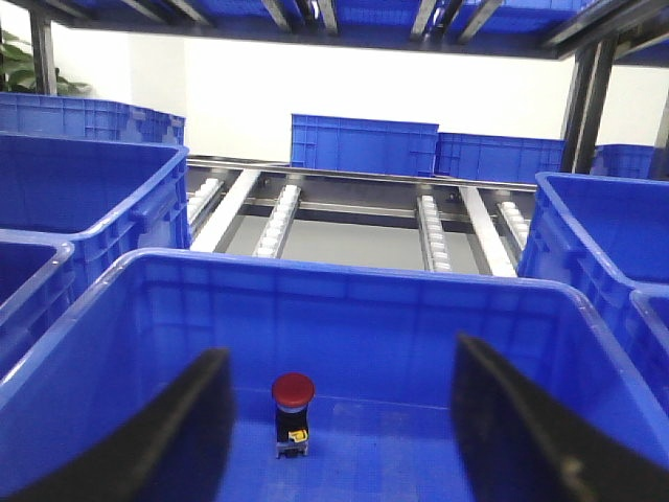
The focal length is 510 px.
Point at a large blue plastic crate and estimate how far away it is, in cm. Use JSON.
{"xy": [336, 143], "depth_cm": 142.4}
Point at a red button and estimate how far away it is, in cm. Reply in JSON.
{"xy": [294, 389], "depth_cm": 45.3}
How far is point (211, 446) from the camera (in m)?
0.097
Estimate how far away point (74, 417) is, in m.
0.393
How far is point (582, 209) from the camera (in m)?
0.756
